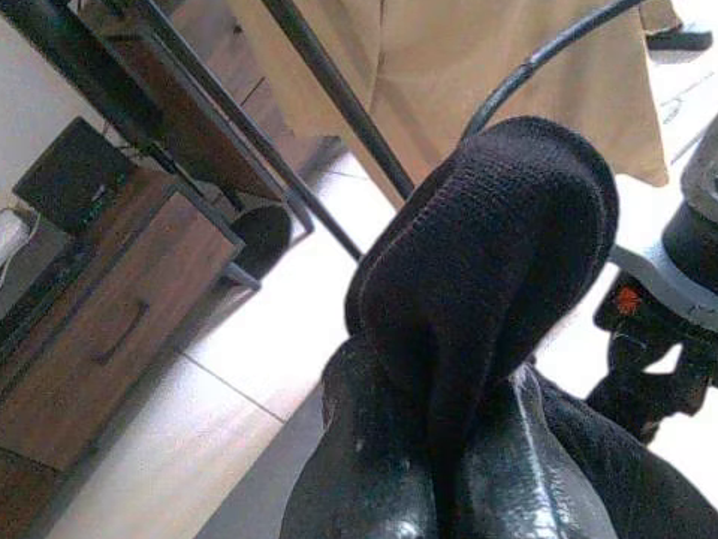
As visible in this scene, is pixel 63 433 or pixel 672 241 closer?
pixel 672 241

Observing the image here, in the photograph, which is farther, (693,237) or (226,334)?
(226,334)

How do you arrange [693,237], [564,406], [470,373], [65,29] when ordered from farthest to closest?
[65,29] → [693,237] → [564,406] → [470,373]

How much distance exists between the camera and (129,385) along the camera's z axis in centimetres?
106.5

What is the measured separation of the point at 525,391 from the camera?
70mm

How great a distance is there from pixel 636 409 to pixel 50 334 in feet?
3.098

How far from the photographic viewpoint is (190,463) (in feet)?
3.485

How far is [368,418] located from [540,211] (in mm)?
28

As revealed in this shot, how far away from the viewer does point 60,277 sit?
3.310ft

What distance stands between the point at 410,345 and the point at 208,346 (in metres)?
1.201

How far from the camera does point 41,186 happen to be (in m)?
1.049

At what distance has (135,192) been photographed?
108.3 cm

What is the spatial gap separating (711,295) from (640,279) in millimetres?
24

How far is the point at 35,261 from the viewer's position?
40.13 inches

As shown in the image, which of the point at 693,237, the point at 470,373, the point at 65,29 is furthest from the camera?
the point at 65,29

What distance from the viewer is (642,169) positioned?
82.2 centimetres

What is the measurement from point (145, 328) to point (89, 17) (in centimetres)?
53.0

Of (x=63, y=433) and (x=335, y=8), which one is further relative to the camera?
(x=63, y=433)

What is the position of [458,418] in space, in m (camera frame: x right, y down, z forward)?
(0.011, 0.016, 0.063)

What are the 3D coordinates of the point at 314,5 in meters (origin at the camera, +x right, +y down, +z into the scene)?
(-0.052, -0.312, 0.732)

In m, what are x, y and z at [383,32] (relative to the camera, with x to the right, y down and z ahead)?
(0.030, -0.286, 0.744)

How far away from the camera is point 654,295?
8.69 inches

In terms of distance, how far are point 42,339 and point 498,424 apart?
3.426ft
